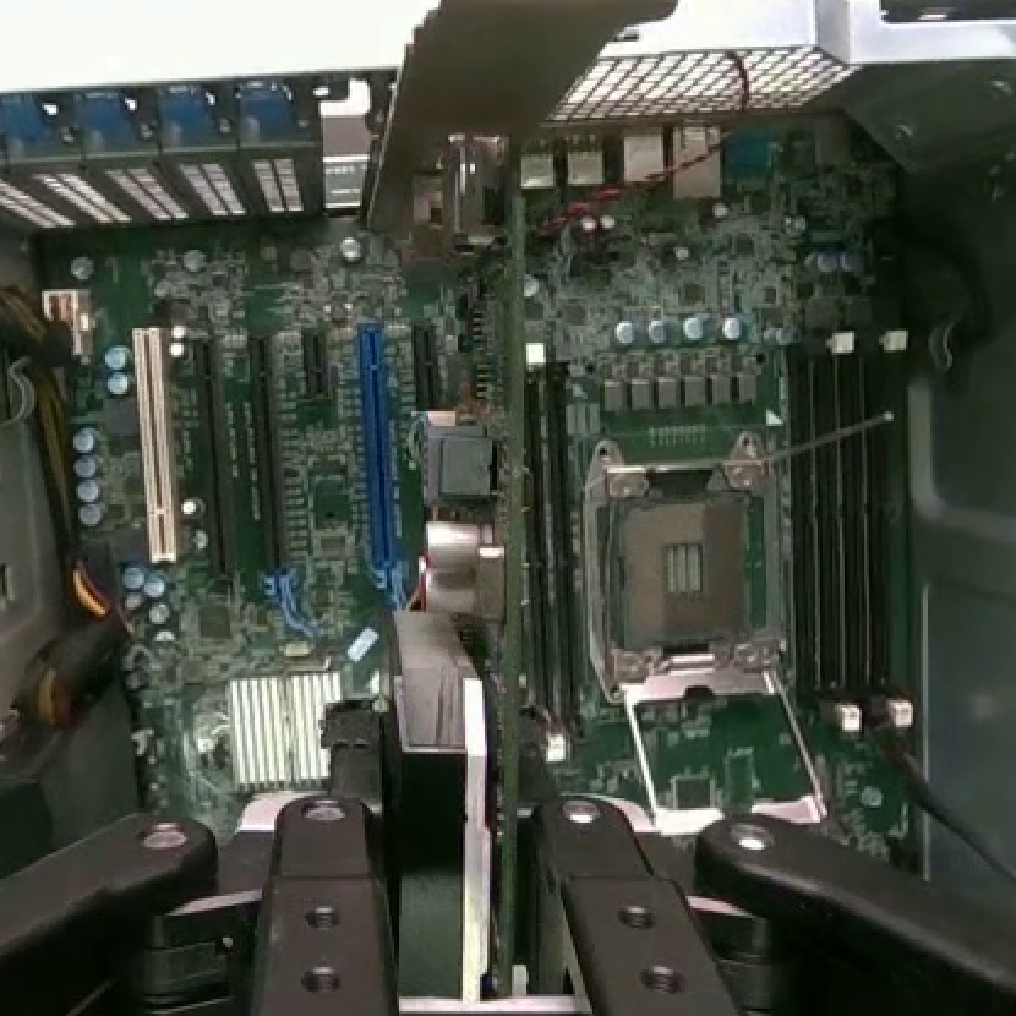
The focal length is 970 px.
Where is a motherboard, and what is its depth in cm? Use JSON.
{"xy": [290, 390], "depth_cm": 36.5}
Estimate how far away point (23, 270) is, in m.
0.34
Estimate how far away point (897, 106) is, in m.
0.29
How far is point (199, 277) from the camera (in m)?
0.36
